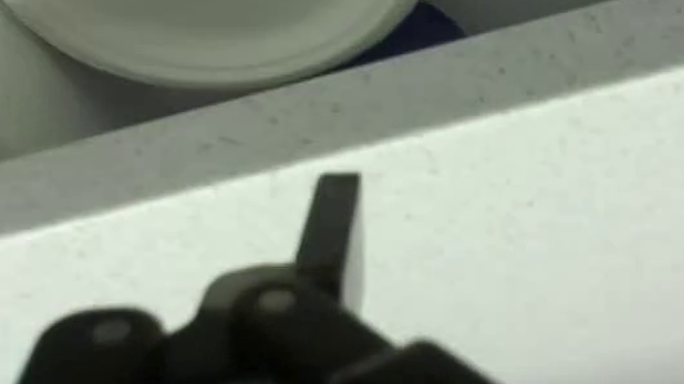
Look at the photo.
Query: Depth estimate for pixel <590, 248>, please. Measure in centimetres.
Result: 34.3 cm from the camera.
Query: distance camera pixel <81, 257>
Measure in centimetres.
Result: Roughly 31.0 cm.
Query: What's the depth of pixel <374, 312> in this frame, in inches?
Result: It's roughly 14.7 in from the lens.
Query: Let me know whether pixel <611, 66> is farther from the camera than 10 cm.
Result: Yes.
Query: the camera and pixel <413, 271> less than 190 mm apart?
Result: No.
